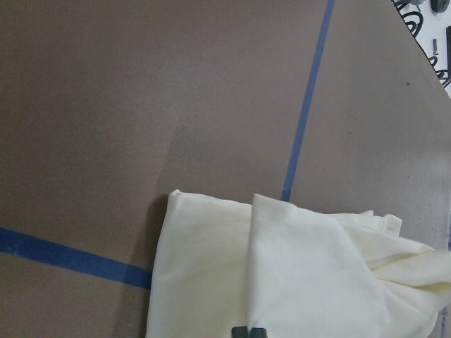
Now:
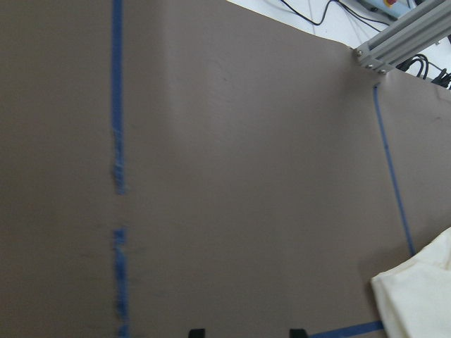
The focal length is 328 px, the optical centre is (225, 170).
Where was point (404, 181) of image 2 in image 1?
[326, 109]
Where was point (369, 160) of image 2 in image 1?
[284, 38]
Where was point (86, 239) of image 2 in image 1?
out of view
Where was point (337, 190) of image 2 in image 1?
[197, 23]
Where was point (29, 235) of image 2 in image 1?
out of view
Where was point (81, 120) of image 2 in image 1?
out of view
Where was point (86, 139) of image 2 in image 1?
out of view
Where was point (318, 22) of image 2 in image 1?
out of view
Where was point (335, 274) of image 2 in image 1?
[99, 138]
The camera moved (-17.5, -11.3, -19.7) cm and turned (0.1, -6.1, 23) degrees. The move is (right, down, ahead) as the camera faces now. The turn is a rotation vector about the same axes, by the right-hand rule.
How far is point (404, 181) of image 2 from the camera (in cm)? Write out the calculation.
Match in image 1: (326, 109)
Lens distortion: small
Without the rotation = (326, 109) rotated by (-0.1, 6.1, -23) degrees = (331, 65)
Parallax in y = 65 - 181 = -116 px
Pixels from centre = 65 - 170 = -105 px
Depth = (focal length * move down - pixels from centre * move ahead) / parallax = (328 * (-11.3) - (-105) * (-19.7)) / (-116) = (-3706.4 - 2068.5) / (-116) = -5774.9 / (-116) = 49.8 cm
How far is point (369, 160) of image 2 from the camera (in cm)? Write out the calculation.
Match in image 1: (284, 38)
Lens distortion: small
Without the rotation = (284, 38) rotated by (-0.1, 6.1, -23) degrees = (262, 17)
Parallax in y = 17 - 160 = -143 px
Pixels from centre = 17 - 170 = -153 px
Depth = (focal length * move down - pixels from centre * move ahead) / parallax = (328 * (-11.3) - (-153) * (-19.7)) / (-143) = (-3706.4 - 3014.1) / (-143) = -6720.5 / (-143) = 47.0 cm
